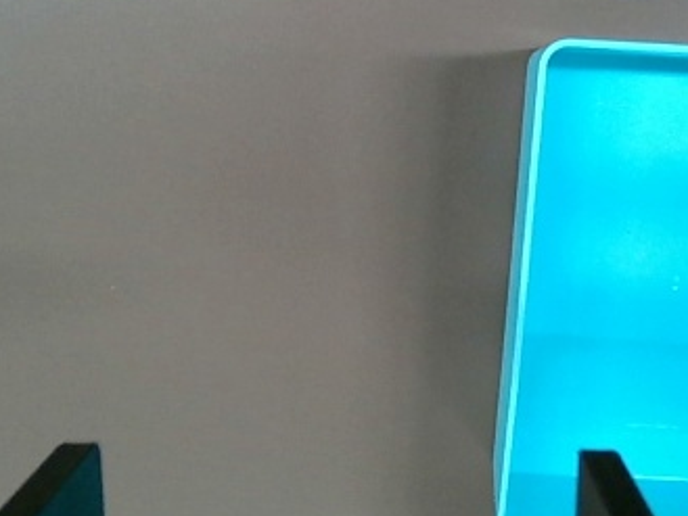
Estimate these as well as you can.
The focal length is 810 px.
Need depth of the spot at pixel x=262, y=308 from the camera. Answer in cm.

53.3 centimeters

dist the spot at pixel x=201, y=452 to the spot at pixel x=283, y=450 (cm)?

5.5 centimeters

what depth is the spot at pixel x=429, y=151 at
Answer in cm.

49.4 centimeters

The spot at pixel x=555, y=272 is how far from the camera (cm)?

51.3 centimeters

How far back from the lens is the spot at pixel x=201, y=452 (cm)?

56.7 centimeters

How far is the spot at pixel x=277, y=496 from me, looking through this camera (cm)?

57.3 centimeters

